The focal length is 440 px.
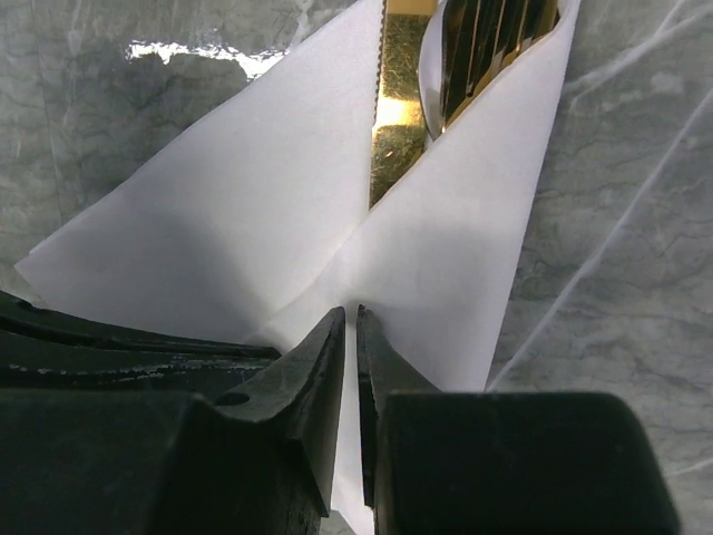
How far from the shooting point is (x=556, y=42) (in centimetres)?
11.9

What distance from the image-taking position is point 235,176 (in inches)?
5.84

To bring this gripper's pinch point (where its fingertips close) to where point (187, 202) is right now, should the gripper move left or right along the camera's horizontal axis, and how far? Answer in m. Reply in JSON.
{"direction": "left", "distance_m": 0.057}

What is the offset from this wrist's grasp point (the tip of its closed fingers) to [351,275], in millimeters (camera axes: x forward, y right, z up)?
(2, 1, 15)

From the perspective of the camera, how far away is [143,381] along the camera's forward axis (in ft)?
0.400

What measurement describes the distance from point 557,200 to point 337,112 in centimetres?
7.4

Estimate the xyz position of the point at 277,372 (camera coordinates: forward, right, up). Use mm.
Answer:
(92, -18, -22)

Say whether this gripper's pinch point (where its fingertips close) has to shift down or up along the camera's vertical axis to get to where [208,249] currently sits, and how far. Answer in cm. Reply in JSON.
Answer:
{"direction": "up", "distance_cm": 2.4}

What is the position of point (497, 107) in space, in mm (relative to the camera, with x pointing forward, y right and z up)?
(126, 38, 45)

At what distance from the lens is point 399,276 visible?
14.7cm

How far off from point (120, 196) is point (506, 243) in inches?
5.35

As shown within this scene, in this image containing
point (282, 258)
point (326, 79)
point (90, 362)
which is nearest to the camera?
point (90, 362)

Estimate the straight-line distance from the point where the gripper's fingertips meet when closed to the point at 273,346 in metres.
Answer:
0.036

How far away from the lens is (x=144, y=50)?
14.0cm

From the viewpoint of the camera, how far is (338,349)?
13.0 centimetres

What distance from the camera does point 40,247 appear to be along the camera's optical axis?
0.559 feet

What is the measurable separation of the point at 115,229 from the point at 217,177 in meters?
0.048

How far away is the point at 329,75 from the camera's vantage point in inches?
5.24

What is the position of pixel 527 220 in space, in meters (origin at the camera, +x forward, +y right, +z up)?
(0.137, 0.051, 0.014)

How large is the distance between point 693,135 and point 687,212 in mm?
23

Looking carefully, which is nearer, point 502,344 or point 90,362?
point 90,362

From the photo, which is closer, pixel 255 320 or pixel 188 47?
pixel 188 47

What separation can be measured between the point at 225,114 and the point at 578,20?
10.9cm

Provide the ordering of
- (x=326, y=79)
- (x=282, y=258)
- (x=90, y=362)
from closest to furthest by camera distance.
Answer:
(x=90, y=362), (x=326, y=79), (x=282, y=258)

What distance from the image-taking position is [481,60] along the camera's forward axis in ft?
0.404

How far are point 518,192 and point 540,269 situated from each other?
29 mm

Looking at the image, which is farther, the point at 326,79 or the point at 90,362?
the point at 326,79
